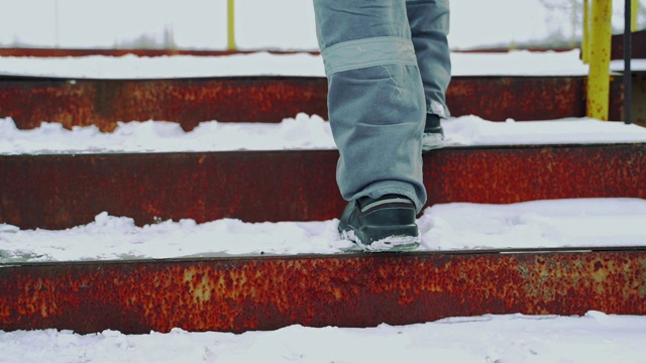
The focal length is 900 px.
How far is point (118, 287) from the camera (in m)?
1.82
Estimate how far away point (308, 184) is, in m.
2.11
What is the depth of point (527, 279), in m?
1.85
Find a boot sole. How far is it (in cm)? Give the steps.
Pixel: (389, 241)
Edges: (341, 237), (421, 239)
Span in pixels = √((421 − 341)² + (239 − 237)²) = 80 px
Actual span ≈ 16.1 cm
Depth = focal length × actual span / span in pixels = 900 × 16.1 / 80 = 181.1 cm
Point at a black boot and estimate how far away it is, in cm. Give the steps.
Pixel: (381, 224)
Edges: (339, 221), (418, 229)
Span in pixels = √((418 − 339)² + (229 − 221)²) = 79 px
Actual span ≈ 15.9 cm
Depth = focal length × actual span / span in pixels = 900 × 15.9 / 79 = 181.1 cm
